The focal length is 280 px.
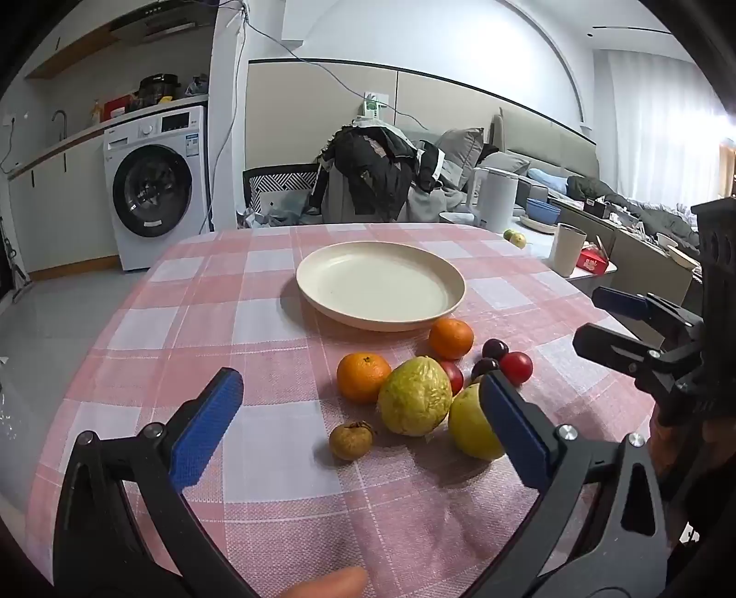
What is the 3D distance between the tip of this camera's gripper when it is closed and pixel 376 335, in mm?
140

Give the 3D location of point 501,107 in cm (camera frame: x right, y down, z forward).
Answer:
(115.9, -147.9, 175.8)

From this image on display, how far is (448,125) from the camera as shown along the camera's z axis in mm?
1795

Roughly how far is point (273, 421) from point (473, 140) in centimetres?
169.7

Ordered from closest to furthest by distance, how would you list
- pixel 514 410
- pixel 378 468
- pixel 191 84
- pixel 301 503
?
pixel 514 410, pixel 301 503, pixel 378 468, pixel 191 84

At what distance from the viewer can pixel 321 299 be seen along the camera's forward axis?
1.013 ft

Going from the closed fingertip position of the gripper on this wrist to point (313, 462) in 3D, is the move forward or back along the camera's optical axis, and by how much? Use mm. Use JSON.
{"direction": "forward", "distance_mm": 21}

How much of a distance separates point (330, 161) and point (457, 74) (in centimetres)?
143.1

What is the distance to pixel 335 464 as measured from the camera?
0.497 feet

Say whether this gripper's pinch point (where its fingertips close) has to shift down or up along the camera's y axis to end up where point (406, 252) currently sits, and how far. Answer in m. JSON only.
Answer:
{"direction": "up", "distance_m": 0.086}

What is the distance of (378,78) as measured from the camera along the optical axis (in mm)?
1537

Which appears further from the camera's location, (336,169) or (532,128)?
(532,128)

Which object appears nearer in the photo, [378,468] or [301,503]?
[301,503]

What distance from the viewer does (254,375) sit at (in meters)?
0.21

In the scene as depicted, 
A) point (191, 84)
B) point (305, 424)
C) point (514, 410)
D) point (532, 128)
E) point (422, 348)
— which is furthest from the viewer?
point (532, 128)

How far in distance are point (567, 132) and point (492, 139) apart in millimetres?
1086

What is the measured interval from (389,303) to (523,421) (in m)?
0.24

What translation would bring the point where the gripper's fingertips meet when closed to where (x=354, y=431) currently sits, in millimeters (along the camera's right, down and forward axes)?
(-3, 49, 21)

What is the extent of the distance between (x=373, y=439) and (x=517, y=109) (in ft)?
8.74

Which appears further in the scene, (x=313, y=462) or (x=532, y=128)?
(x=532, y=128)

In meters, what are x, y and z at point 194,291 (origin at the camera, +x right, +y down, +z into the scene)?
(-0.208, 0.005, 0.313)

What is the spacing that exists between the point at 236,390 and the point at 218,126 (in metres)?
1.41

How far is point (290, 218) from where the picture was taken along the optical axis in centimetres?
164.2

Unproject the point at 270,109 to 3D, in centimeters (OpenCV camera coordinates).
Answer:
(-57.9, -115.1, 149.7)

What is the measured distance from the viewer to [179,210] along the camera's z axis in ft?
3.76

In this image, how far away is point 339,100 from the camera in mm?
1571

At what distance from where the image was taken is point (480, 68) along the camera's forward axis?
1.61 meters
